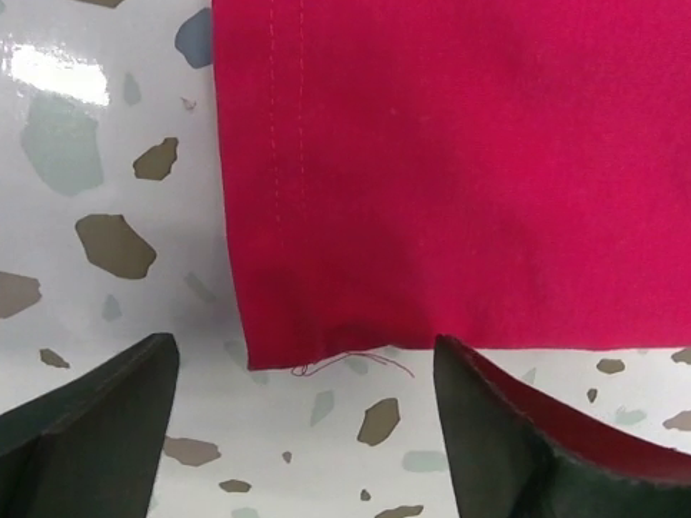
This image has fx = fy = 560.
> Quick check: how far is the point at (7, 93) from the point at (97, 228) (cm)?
3.6 centimetres
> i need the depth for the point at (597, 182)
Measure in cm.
14.7 centimetres
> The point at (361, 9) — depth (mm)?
121 millimetres
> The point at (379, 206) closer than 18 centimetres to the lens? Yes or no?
Yes
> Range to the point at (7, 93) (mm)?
121 millimetres
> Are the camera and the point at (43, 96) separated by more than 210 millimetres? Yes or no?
No
